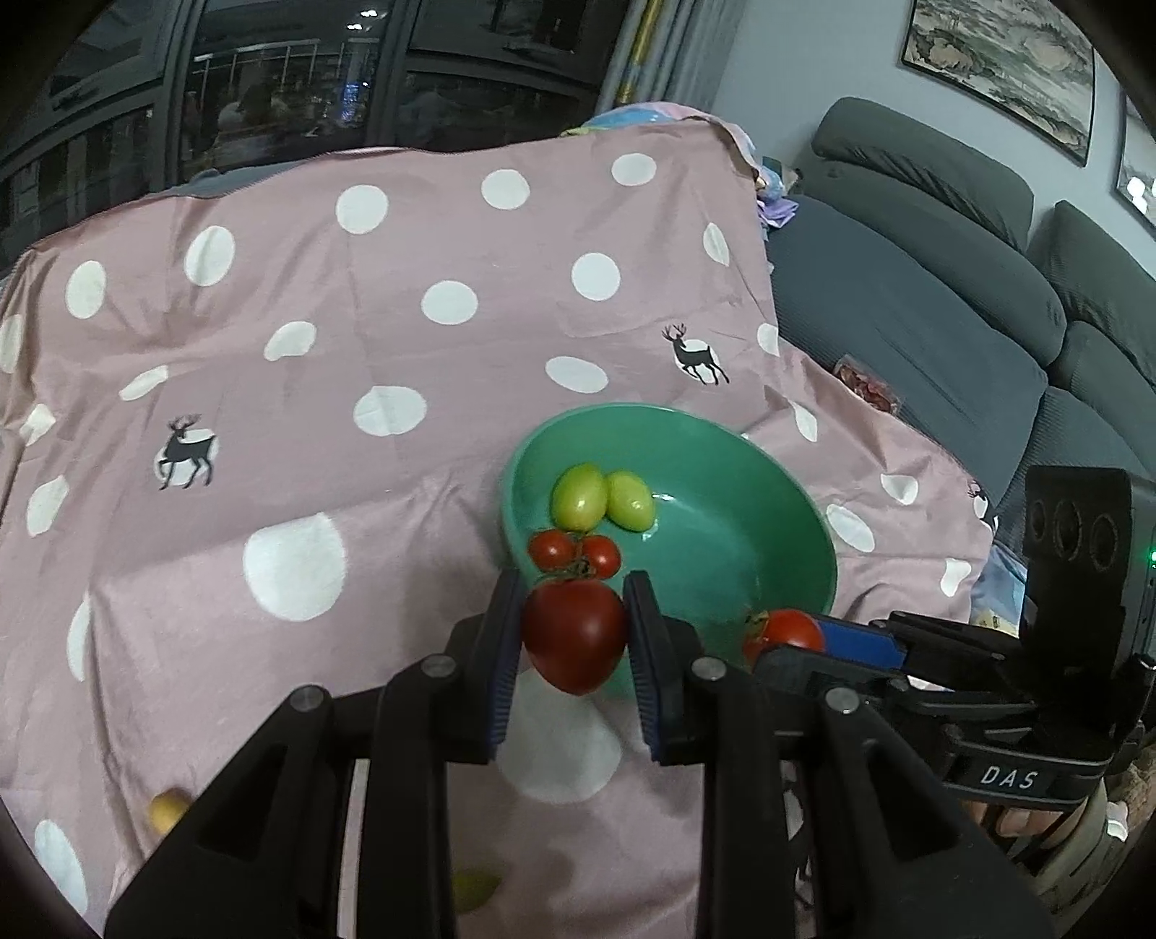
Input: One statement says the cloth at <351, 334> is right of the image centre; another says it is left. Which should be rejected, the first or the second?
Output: The first
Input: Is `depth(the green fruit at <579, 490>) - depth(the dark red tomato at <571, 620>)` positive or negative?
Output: Positive
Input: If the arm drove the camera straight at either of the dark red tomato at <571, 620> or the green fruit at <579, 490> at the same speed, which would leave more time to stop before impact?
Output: The green fruit
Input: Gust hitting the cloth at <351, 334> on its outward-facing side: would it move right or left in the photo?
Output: Right
